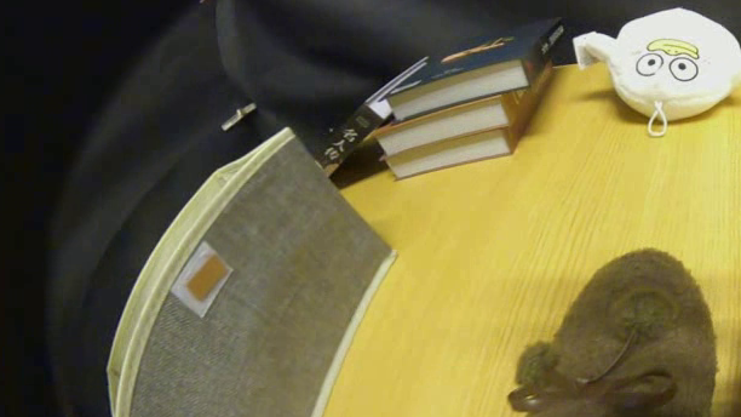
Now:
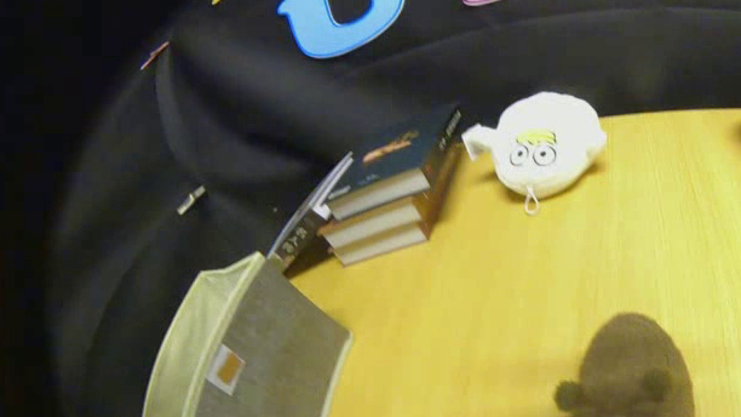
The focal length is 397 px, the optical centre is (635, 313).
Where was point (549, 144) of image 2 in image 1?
[690, 58]
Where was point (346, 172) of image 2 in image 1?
[417, 73]
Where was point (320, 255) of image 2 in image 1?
[370, 165]
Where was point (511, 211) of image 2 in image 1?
[625, 132]
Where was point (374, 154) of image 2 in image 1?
[456, 55]
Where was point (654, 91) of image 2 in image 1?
out of view
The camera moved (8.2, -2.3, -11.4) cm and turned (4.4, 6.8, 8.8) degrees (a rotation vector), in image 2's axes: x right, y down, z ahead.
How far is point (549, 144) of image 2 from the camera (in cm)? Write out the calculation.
Match in image 1: (690, 58)
Lens distortion: too large to triangulate
Estimated depth: about 45.6 cm
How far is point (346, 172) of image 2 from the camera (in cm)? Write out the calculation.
Match in image 1: (417, 73)
Lens distortion: too large to triangulate
Estimated depth: about 44.2 cm
